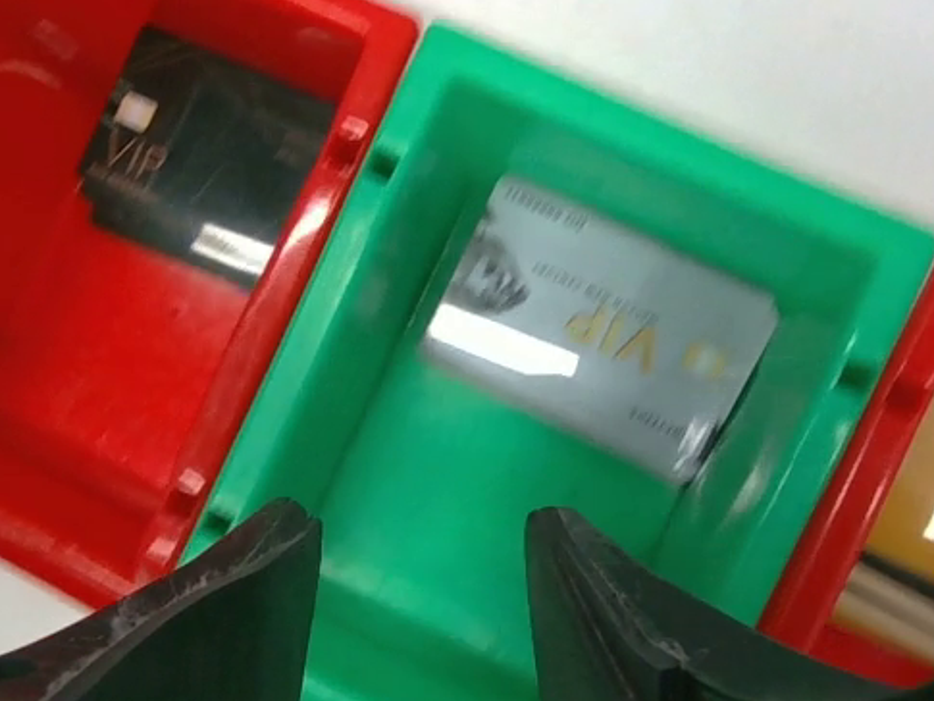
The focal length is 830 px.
Is the thin credit card near 208,135 left of the robot's gripper in this frame? Yes or no?

Yes

On screen, relative to the green bin near 407,453, is the greyish credit card near 599,328 up or down?

Up

I need the thin credit card near 208,135 at the greyish credit card near 599,328. Do I move it left or right in the picture?

Right

Taking the greyish credit card near 599,328 as the reference point, is the green bin near 407,453 to the right or to the left in the picture?

Left

Compared to the thin credit card near 208,135, is the greyish credit card near 599,328 down or up on screen?

Down

